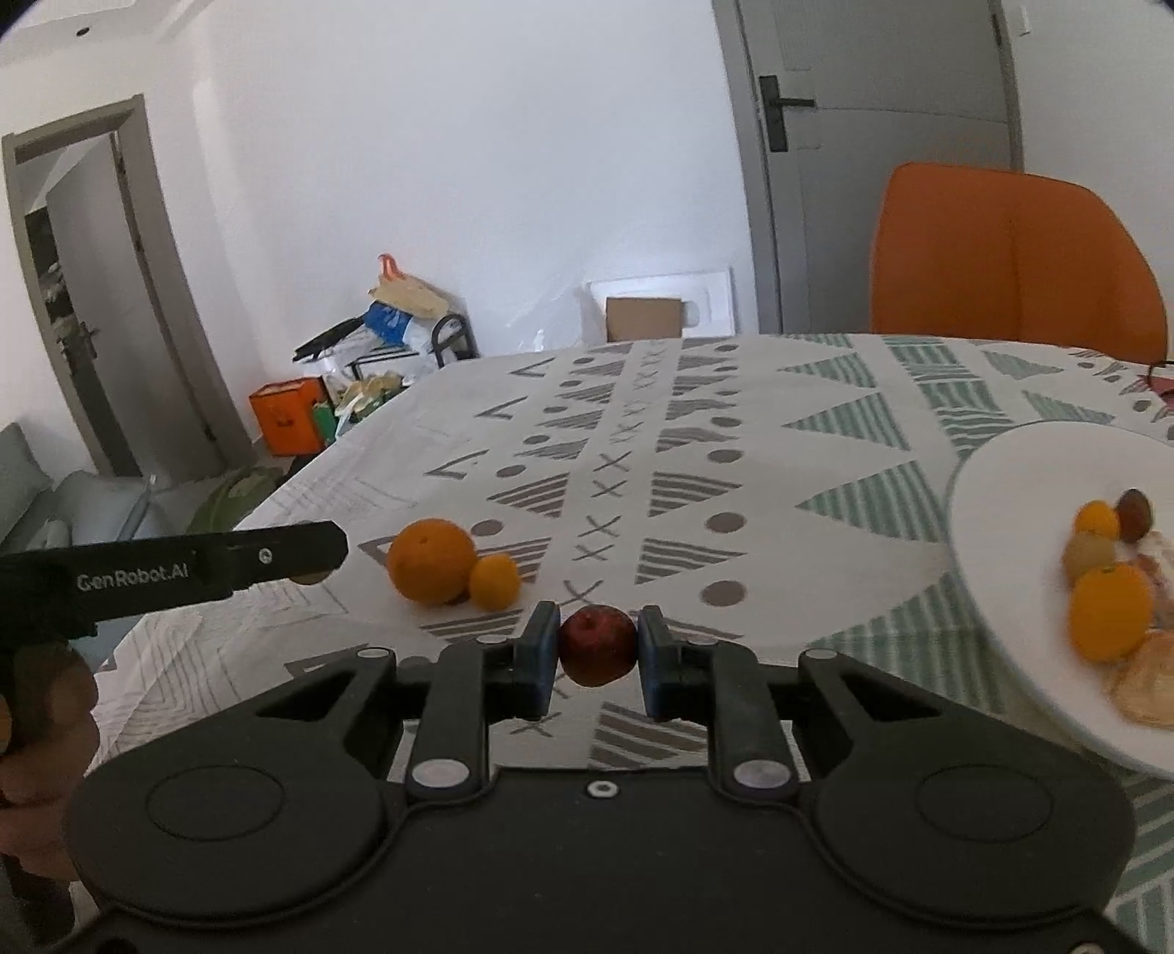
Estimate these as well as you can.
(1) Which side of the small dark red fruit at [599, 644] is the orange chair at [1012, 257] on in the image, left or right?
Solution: right
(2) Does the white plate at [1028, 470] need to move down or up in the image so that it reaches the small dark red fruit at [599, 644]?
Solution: down
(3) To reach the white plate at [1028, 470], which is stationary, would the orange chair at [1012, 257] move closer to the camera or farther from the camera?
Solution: closer
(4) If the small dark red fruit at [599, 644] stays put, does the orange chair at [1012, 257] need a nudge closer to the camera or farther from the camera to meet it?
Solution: closer
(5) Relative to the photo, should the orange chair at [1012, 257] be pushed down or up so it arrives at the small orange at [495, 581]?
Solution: down
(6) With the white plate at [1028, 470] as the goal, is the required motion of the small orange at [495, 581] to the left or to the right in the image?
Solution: right
